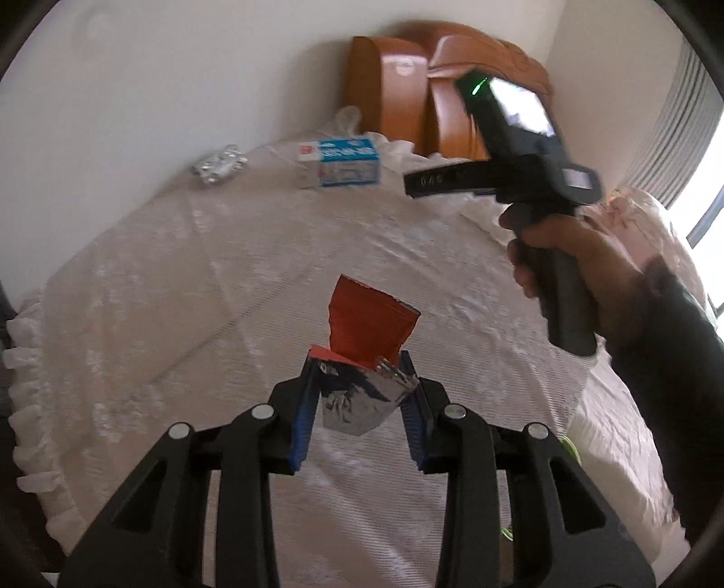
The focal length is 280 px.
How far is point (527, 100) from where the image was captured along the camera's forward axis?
14.3cm

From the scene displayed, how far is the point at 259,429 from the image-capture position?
6.9 centimetres

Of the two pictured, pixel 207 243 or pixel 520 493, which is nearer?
pixel 520 493

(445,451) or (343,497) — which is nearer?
(445,451)

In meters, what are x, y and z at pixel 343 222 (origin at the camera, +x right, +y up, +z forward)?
(-0.015, 0.081, 0.309)

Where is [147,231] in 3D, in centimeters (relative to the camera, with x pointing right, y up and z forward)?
(-28.2, 8.5, 29.3)

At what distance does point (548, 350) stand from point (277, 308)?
275mm

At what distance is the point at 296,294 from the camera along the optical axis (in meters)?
0.252

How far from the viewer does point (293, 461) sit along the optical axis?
65mm

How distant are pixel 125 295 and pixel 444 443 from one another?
330 millimetres

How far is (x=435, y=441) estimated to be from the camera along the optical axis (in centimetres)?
7.0

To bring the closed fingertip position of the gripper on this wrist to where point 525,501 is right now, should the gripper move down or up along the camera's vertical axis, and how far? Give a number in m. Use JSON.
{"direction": "down", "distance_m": 0.019}

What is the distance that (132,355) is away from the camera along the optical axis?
0.198m

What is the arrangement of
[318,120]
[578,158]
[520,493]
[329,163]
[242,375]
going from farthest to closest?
[578,158]
[318,120]
[329,163]
[242,375]
[520,493]

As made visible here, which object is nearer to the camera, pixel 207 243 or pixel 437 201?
pixel 207 243

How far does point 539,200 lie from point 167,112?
0.451 m

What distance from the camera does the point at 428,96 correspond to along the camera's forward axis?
44.6 cm

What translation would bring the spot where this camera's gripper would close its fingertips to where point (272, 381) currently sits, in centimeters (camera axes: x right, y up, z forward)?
(-6.6, -3.4, 7.6)

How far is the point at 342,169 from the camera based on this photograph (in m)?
0.333

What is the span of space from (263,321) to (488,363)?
0.671 ft

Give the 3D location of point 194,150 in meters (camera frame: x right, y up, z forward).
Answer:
(-0.254, 0.226, 0.341)

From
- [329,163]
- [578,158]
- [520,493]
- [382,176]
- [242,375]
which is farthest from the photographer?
[578,158]

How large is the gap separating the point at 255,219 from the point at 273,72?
0.273 metres

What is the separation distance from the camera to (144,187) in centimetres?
31.5

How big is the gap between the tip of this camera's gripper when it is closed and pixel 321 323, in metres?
0.112

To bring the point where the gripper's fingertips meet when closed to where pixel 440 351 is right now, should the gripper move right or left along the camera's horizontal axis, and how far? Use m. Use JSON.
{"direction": "right", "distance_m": 0.074}

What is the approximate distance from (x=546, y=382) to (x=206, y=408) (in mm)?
308
